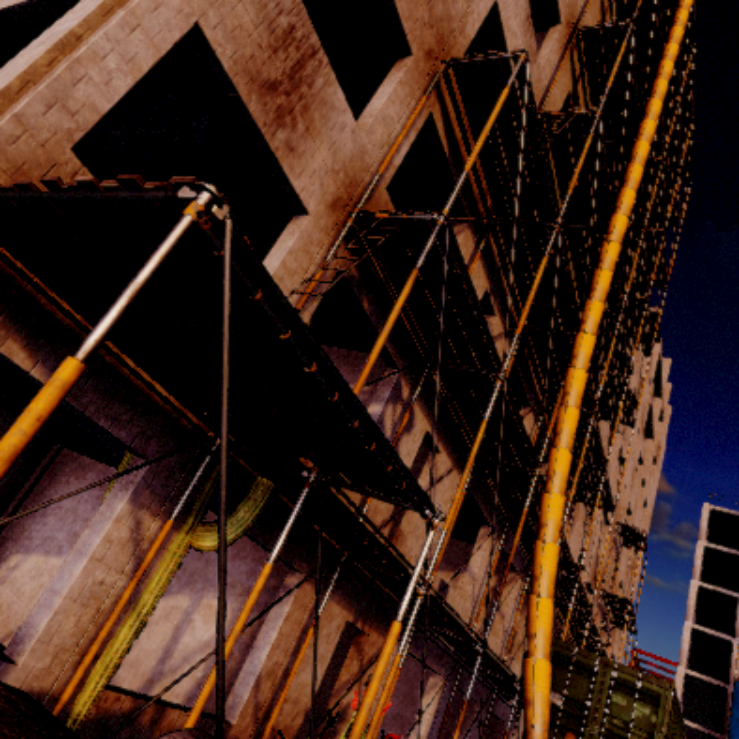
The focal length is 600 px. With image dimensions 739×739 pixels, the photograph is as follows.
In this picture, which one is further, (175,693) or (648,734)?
(648,734)

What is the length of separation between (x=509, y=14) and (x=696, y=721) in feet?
285

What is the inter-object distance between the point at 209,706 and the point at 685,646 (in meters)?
60.7

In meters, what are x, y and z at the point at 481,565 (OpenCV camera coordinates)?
(3.09, 5.34, 17.22)

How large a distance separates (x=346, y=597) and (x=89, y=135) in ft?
30.5

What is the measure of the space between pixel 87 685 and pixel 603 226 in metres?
16.7

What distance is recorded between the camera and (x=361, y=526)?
25.1 feet

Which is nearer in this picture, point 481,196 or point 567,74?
point 481,196

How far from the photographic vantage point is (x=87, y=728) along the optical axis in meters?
6.82

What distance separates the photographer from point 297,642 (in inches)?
395

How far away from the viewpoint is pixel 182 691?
9996 mm

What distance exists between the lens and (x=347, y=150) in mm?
9003

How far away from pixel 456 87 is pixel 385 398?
6.39 metres

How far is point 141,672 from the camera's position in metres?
10.4

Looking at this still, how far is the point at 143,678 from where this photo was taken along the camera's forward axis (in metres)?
10.4

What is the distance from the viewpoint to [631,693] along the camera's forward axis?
12328mm

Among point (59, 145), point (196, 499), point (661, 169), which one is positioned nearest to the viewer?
point (59, 145)

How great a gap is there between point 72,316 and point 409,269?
18.0ft

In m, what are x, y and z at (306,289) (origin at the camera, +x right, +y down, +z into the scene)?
(-0.89, -1.16, 8.38)

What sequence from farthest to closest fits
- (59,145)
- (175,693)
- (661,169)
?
(661,169), (175,693), (59,145)

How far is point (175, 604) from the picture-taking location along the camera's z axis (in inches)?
430

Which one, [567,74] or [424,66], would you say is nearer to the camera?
[424,66]

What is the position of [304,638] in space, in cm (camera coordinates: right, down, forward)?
(-106, 434, 1020)
